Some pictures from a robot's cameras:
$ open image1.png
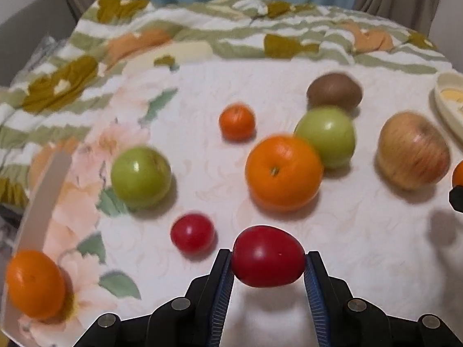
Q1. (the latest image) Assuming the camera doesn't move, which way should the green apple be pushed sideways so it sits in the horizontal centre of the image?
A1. left

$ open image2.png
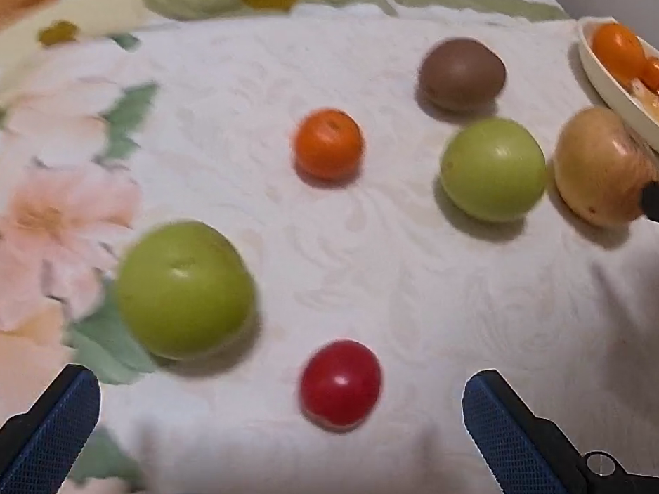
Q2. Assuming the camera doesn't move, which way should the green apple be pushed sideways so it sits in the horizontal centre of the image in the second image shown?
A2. right

